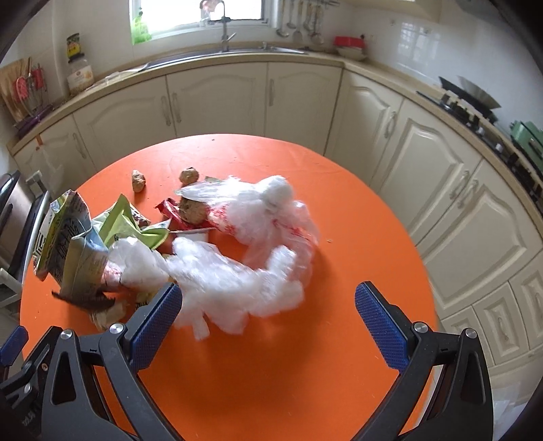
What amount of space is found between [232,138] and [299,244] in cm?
25.5

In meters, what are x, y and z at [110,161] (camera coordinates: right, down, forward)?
(-0.743, -0.295, 0.757)

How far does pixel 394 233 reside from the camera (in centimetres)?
23.1

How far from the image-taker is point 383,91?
0.689 metres

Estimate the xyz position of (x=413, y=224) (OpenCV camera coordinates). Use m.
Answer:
(0.695, 0.007, 0.811)

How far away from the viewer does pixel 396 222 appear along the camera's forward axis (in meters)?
0.243

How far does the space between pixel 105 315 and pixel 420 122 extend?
1.009 m

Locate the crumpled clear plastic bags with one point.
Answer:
(237, 282)

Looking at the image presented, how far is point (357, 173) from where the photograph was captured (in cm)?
109.2

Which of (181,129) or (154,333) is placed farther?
(181,129)

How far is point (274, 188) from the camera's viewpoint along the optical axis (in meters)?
0.177

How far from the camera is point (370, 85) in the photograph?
73.9cm

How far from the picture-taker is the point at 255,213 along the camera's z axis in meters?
0.177

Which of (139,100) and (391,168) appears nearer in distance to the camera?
(139,100)

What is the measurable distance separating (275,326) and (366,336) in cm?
8.6

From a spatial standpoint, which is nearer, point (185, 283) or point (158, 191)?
point (185, 283)

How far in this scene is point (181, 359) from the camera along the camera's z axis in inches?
5.46

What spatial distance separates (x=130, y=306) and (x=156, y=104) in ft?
2.786
